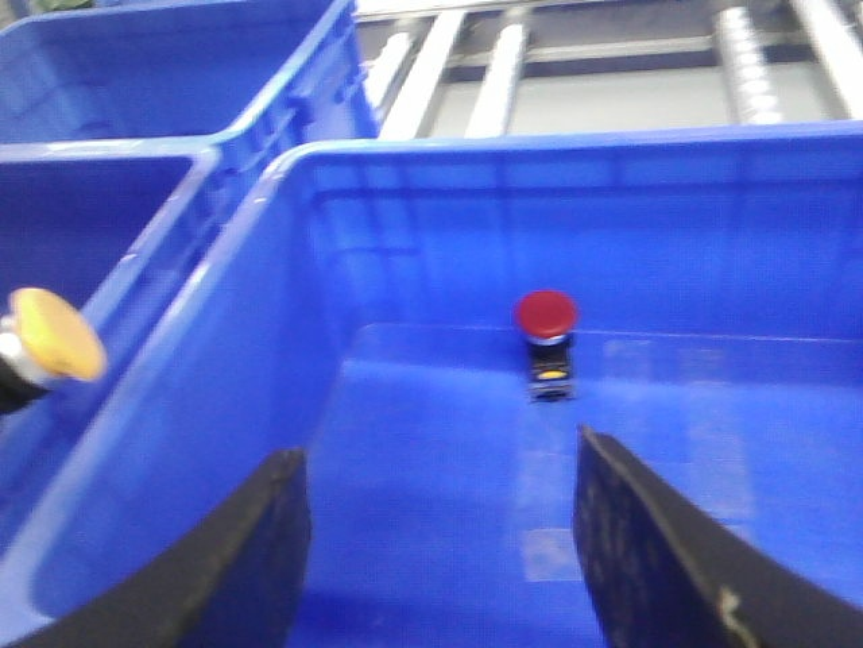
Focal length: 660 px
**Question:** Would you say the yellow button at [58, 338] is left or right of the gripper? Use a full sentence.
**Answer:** The yellow button at [58, 338] is positioned to the gripper's left.

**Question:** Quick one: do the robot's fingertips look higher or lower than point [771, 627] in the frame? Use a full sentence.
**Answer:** In the frame, the robot's fingertips appear higher than point [771, 627].

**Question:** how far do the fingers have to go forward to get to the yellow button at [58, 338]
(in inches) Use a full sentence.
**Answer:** Looking down the gripper's axis, the fingertips are behind the yellow button at [58, 338] by 5.1 inches.

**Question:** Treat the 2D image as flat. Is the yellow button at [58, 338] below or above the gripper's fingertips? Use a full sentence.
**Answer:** In the 2D image, the yellow button at [58, 338] is above the gripper's fingertips.

